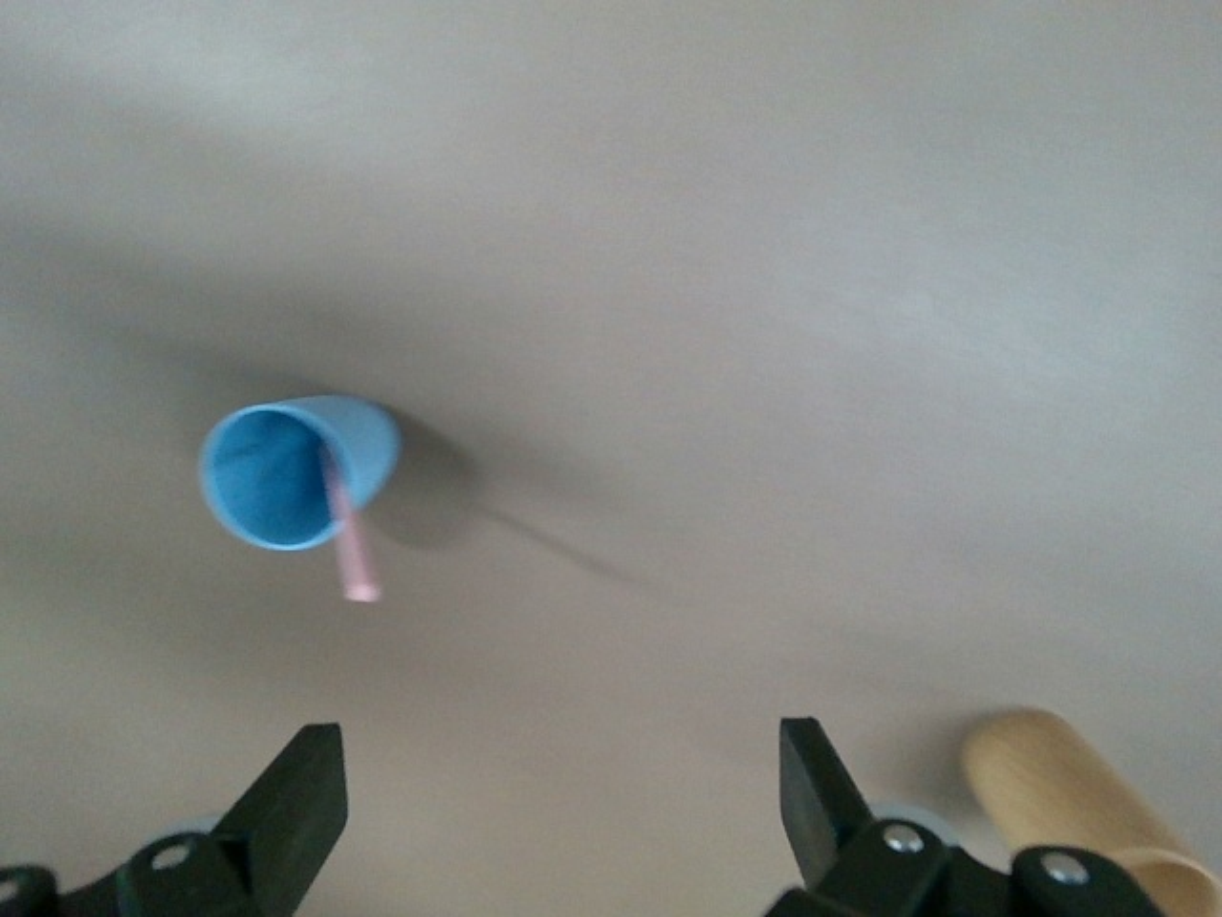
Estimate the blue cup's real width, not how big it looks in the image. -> 10.1 cm.
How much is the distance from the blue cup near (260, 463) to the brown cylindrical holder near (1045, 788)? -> 48.7 cm.
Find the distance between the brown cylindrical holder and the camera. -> 42.4 cm.
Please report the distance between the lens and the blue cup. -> 41.5 cm.
